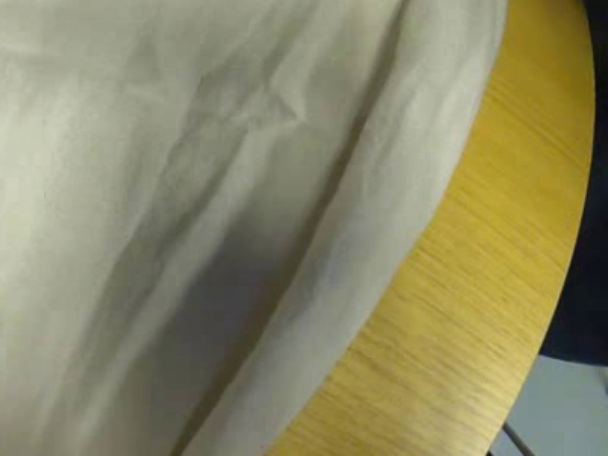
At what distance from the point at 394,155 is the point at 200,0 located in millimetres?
82

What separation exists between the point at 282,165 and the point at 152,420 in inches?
3.39

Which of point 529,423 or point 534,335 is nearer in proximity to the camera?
point 534,335

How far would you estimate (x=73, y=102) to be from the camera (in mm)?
124

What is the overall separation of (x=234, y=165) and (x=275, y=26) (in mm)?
59

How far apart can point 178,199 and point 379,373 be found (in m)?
0.077

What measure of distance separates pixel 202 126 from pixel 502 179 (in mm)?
99

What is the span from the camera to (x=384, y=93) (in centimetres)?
14.7

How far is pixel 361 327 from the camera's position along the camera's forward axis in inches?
5.20

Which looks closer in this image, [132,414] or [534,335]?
[132,414]

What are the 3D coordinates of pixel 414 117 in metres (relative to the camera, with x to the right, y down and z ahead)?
(0.036, -0.040, 0.148)

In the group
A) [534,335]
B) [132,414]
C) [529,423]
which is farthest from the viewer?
[529,423]

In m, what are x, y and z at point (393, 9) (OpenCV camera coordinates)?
(0.039, -0.091, 0.160)

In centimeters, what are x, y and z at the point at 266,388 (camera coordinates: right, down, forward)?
(-0.9, 4.8, 12.1)

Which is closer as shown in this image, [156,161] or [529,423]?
[156,161]

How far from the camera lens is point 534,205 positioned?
15.8cm

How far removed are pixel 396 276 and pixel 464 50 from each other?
100 mm

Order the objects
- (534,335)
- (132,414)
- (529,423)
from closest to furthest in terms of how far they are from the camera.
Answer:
(132,414) < (534,335) < (529,423)

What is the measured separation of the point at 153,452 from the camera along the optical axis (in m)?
0.110

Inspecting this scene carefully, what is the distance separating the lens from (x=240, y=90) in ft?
0.449

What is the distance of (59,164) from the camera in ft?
0.390

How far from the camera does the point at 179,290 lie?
120mm

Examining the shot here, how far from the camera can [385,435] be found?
0.128 m
